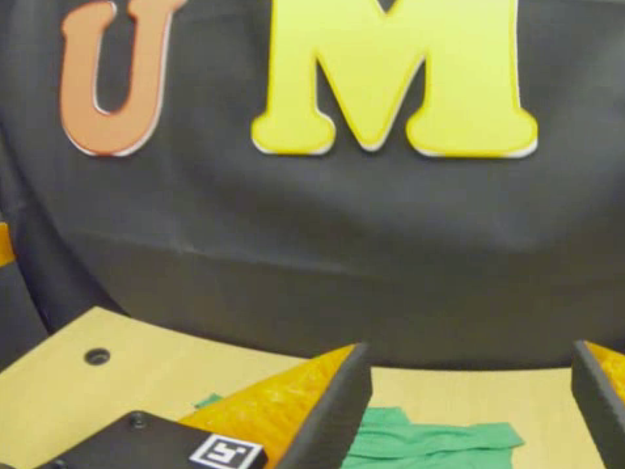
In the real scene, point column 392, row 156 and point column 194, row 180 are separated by 0.290 metres, point to point.
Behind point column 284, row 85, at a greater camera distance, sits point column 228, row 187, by 0.077 metres.
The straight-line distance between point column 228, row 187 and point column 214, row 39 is 0.227 metres.
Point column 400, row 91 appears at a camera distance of 0.438 metres.
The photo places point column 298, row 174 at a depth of 0.523 metres.
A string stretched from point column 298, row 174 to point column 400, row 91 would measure 0.172 metres.
